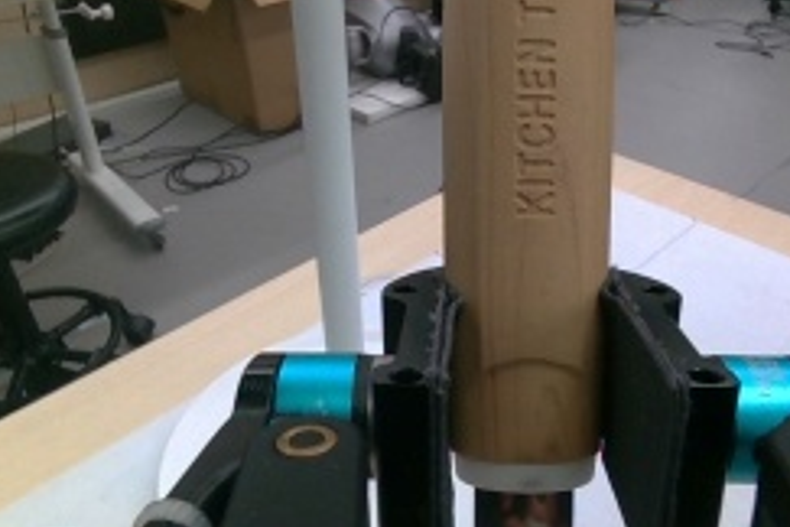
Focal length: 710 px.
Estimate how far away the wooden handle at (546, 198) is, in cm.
9.6
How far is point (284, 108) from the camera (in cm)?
228.5
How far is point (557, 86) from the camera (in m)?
0.094
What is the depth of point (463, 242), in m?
0.097
